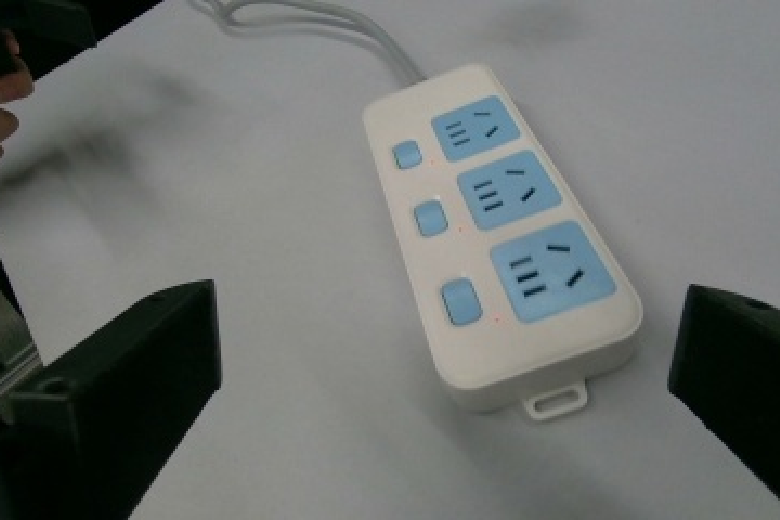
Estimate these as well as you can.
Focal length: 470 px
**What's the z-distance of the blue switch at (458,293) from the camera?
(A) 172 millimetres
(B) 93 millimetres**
A

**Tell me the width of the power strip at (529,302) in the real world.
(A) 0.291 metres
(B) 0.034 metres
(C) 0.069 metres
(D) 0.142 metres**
C

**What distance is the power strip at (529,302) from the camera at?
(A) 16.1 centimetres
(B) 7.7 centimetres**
A

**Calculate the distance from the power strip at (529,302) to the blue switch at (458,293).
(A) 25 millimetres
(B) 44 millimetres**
A

